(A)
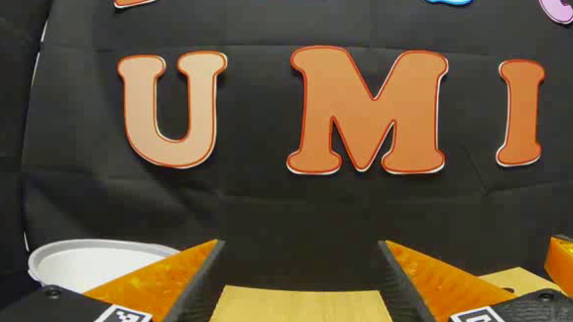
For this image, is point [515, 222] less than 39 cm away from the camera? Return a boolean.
false
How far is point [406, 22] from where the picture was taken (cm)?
63.8
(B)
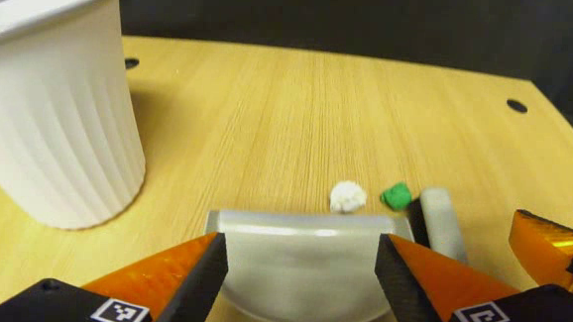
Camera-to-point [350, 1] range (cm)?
49.8
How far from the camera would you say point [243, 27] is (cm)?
55.7
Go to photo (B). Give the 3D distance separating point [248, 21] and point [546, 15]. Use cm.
66.0
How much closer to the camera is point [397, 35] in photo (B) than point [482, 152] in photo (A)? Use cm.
11.6
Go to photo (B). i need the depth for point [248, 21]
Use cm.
54.4
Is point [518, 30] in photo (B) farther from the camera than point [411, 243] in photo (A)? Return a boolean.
false
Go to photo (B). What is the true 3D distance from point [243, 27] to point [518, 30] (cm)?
60.2
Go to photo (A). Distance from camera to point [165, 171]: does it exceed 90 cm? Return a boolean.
false
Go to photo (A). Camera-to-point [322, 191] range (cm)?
69.6
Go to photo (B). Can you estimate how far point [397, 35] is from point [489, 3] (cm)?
22.0
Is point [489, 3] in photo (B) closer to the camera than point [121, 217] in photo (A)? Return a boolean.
true
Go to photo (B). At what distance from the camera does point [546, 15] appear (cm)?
44.6
